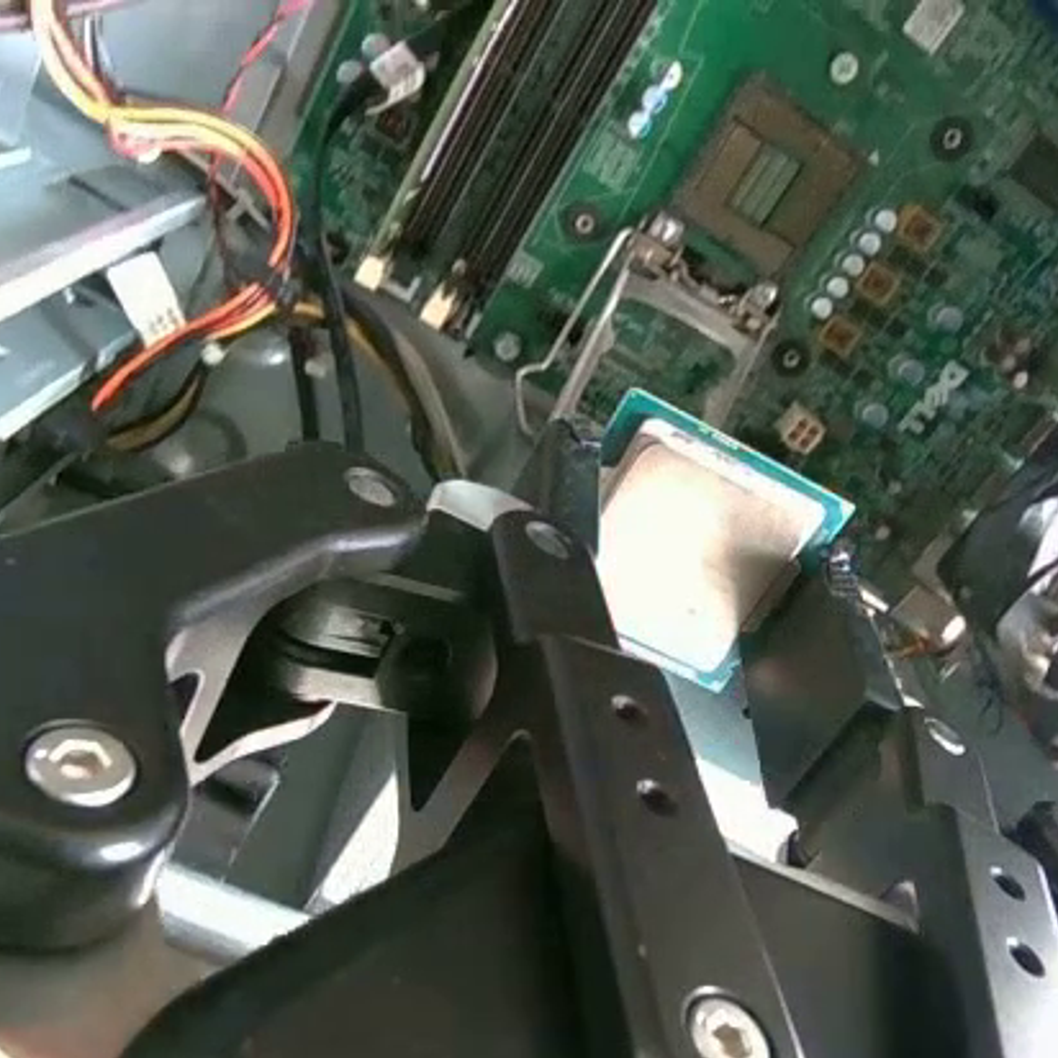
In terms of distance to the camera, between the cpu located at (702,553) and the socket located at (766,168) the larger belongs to the socket.
